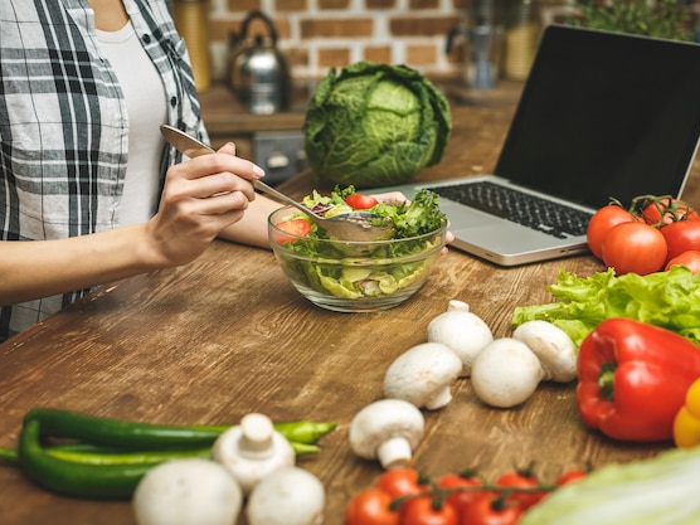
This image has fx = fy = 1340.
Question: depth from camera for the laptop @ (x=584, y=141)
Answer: 70.7 in

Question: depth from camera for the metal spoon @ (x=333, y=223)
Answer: 53.4 in

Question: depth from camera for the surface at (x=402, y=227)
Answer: 53.8 in

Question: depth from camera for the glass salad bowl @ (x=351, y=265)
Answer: 53.2 in

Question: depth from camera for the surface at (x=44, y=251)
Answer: 54.9 in

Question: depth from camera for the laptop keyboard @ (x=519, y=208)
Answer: 67.5 in

